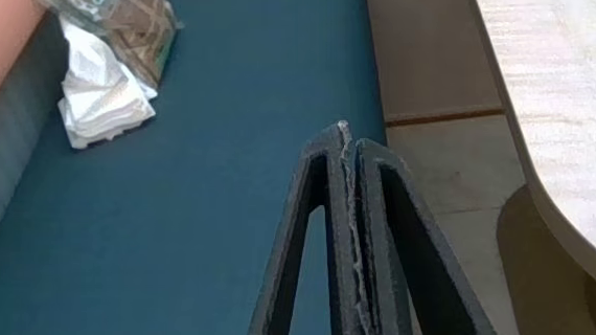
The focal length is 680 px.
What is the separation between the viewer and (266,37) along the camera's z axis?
114.7 centimetres

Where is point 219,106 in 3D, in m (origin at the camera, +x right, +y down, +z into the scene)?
(-0.119, -0.092, 1.016)

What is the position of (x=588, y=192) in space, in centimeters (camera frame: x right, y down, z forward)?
(15.8, 1.3, 37.3)

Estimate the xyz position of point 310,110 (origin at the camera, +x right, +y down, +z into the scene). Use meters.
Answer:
(0.016, -0.081, 0.969)

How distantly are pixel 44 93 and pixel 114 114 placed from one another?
168 mm

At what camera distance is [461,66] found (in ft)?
5.100

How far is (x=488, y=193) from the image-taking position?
1431 mm

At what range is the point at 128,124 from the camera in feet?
3.224

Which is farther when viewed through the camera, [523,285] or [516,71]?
[523,285]

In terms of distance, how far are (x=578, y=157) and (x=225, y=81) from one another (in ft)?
2.414

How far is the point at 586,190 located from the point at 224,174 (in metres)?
0.576

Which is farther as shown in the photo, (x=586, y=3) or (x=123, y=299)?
(x=123, y=299)

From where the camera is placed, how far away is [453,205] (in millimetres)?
1417

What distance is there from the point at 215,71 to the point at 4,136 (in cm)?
33.5

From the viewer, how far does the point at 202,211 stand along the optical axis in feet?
2.772

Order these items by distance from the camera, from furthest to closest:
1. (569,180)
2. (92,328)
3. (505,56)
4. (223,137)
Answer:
(223,137) → (92,328) → (505,56) → (569,180)

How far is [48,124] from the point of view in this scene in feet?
3.459

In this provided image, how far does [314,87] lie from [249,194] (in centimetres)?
23.3

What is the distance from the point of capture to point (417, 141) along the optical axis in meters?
1.584

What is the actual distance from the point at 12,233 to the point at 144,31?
377mm

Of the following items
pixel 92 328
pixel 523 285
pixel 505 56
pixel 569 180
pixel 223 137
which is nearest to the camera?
pixel 569 180

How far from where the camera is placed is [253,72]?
1.067 m

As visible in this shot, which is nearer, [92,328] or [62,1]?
[92,328]
